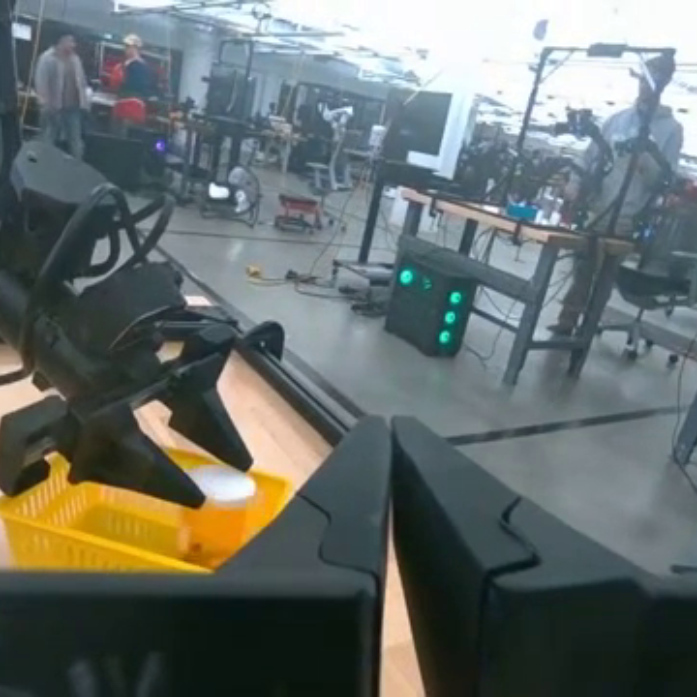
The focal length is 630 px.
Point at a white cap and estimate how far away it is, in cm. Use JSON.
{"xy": [227, 484], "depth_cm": 39.1}
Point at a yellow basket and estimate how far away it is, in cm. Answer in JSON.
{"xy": [115, 521], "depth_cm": 43.5}
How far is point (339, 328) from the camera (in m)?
3.896
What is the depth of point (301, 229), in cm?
493.3
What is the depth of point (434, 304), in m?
3.653
